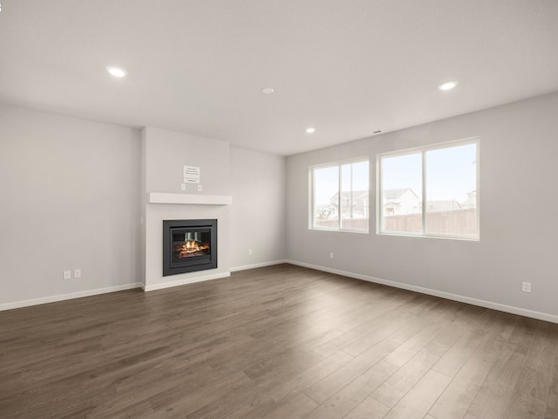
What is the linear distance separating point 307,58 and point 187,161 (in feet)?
10.1

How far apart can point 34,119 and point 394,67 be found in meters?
4.61

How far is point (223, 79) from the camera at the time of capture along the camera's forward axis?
9.24 ft

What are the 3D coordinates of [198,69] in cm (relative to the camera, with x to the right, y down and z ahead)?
(-80, -138, 262)

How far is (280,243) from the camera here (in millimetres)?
6680

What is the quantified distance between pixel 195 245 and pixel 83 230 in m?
1.76

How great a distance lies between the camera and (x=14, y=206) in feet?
11.4

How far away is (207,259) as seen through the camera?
5.01 m

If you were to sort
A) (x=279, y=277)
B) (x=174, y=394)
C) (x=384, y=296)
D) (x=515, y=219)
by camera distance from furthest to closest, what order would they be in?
(x=279, y=277)
(x=384, y=296)
(x=515, y=219)
(x=174, y=394)

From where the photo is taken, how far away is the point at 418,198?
4.50 meters

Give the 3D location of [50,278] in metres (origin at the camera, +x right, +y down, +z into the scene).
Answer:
(-3.25, 0.98, 3.70)

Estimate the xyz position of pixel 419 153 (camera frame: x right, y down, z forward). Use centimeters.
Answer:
(232, -92, 450)

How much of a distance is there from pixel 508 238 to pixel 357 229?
229cm

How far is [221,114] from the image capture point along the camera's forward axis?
384 centimetres

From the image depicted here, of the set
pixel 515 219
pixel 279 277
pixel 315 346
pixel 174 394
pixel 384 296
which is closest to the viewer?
pixel 174 394

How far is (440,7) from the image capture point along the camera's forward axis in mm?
1862

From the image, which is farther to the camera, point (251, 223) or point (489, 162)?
point (251, 223)

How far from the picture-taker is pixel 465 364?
91.3 inches

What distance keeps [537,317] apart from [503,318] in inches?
15.5

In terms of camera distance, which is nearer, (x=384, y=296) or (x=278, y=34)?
(x=278, y=34)

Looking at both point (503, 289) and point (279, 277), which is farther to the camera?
point (279, 277)

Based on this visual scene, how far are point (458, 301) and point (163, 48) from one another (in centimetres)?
477

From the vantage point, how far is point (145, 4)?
5.86 ft
